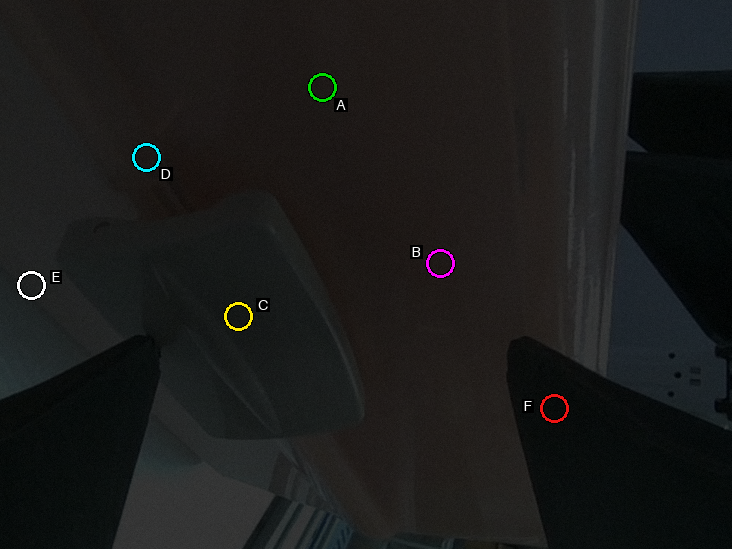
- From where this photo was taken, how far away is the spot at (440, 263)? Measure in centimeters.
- roughly 13.5 centimetres
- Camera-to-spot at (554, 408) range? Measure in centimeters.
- roughly 11.7 centimetres
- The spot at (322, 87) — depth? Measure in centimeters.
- roughly 10.9 centimetres
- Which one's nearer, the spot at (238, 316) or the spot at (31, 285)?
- the spot at (238, 316)
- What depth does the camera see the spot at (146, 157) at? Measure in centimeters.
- roughly 12.3 centimetres
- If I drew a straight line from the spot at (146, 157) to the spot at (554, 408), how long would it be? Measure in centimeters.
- roughly 10.1 centimetres
